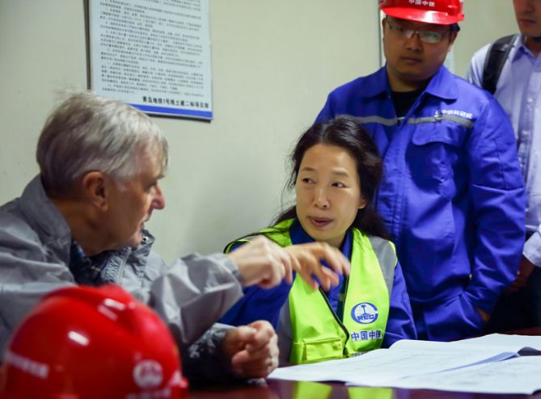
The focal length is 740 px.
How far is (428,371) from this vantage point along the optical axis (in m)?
1.24

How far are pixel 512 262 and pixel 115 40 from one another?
1404mm

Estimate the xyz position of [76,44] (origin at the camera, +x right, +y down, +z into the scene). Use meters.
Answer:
(-0.55, -0.44, 2.09)

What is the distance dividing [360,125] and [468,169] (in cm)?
41

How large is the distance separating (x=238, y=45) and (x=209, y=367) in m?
1.50

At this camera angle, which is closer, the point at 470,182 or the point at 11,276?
the point at 11,276

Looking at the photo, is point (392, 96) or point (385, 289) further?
point (392, 96)

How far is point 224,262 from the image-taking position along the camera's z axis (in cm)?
103

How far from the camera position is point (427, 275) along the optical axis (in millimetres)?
2312

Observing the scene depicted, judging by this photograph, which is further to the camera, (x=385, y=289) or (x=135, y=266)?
(x=385, y=289)

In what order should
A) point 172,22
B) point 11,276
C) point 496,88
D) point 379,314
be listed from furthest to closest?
point 496,88
point 172,22
point 379,314
point 11,276

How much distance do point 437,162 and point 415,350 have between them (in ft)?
3.13

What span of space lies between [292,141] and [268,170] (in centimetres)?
15

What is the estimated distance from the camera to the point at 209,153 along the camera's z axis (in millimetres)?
2422

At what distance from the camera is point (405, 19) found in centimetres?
235

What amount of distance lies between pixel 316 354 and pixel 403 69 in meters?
1.08

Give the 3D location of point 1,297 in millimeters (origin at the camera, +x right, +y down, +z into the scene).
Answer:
(-388, 142, 1067)

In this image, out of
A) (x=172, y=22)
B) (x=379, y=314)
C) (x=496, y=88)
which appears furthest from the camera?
(x=496, y=88)

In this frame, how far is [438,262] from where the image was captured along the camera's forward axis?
2312 mm

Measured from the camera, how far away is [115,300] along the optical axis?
644mm

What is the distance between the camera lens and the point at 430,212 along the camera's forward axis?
2318 millimetres

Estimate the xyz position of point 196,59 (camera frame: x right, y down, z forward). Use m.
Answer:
(-0.24, -0.45, 2.37)

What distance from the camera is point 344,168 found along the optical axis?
2117 millimetres
